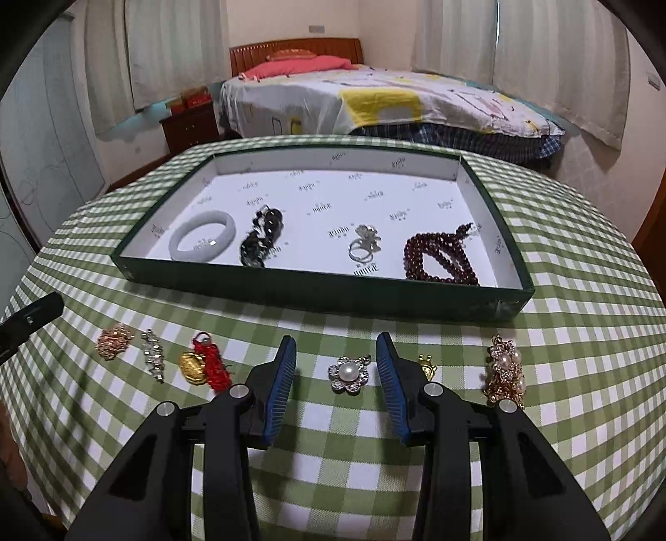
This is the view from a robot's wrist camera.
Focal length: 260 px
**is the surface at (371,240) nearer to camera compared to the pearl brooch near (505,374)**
No.

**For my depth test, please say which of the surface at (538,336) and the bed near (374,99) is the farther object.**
The bed near (374,99).

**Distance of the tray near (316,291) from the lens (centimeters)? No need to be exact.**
Approx. 15 cm.

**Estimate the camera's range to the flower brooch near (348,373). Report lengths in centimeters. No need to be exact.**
Approx. 13 cm.

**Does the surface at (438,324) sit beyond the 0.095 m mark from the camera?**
Yes.

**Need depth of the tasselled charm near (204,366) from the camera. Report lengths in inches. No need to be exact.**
Approx. 5 in.

